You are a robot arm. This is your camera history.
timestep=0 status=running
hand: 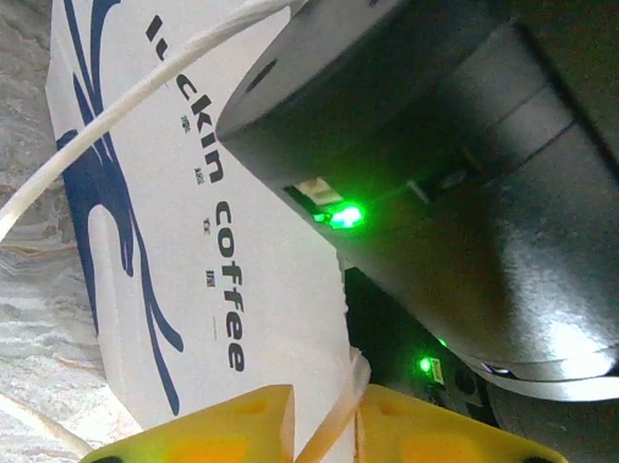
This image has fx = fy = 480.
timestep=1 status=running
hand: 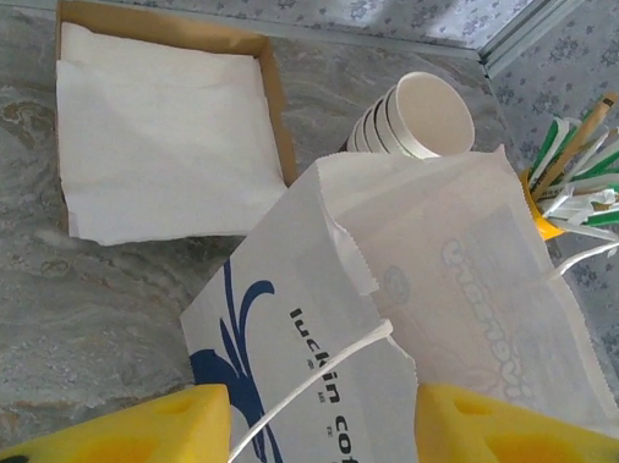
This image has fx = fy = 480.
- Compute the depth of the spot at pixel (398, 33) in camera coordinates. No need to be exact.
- ~76 cm
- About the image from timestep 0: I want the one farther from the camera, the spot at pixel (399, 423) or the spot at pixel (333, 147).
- the spot at pixel (399, 423)
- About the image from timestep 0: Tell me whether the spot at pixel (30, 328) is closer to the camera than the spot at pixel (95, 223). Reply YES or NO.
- NO
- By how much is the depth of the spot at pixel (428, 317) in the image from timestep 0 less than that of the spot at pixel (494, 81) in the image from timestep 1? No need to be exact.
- 82 cm
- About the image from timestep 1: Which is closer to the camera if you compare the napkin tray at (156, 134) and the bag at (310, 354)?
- the bag
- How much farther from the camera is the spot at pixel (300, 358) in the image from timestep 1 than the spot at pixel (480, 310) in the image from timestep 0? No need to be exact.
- 20 cm
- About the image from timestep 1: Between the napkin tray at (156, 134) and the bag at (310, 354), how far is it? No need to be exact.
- ~31 cm
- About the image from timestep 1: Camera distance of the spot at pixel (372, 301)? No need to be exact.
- ~18 cm
